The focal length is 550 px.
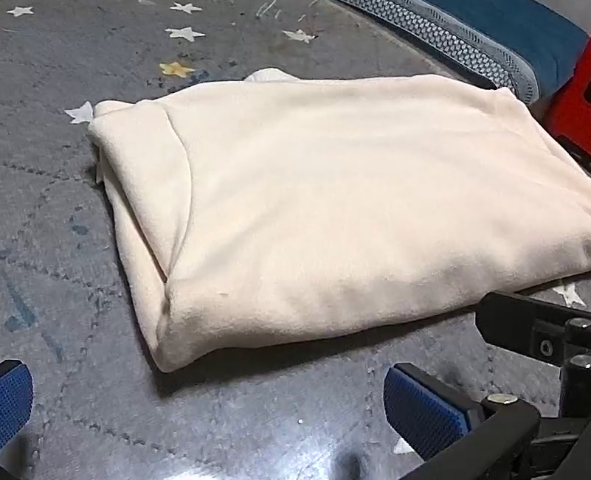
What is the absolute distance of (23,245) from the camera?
8.25 inches

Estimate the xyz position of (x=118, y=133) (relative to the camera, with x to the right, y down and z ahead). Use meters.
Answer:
(-0.077, -0.047, 0.229)

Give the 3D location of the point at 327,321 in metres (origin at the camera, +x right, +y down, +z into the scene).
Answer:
(0.011, 0.028, 0.189)

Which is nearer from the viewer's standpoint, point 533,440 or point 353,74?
point 533,440

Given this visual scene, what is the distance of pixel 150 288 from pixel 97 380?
39 mm

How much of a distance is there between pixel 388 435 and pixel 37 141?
0.219 meters

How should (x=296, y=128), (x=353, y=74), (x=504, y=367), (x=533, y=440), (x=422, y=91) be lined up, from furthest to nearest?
1. (x=353, y=74)
2. (x=422, y=91)
3. (x=296, y=128)
4. (x=504, y=367)
5. (x=533, y=440)

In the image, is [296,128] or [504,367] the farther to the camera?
[296,128]

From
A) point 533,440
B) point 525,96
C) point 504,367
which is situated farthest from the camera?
point 525,96

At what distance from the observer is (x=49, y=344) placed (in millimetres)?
180

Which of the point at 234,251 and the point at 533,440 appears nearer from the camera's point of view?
the point at 533,440

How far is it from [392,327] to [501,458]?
0.444 feet

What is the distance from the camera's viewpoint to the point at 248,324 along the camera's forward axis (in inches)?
6.78

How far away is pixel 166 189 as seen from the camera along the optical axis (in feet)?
0.705

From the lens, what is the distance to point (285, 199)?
21.7 cm

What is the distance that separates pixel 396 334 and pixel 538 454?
123 millimetres

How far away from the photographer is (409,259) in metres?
0.207

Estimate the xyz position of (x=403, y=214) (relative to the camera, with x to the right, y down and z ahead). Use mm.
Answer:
(44, -10, 220)

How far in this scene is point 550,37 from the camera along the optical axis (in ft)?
4.912

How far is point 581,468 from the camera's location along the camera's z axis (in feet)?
0.230

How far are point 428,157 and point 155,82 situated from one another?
170mm

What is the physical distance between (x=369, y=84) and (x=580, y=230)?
0.470 feet

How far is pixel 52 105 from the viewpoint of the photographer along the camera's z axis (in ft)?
0.936
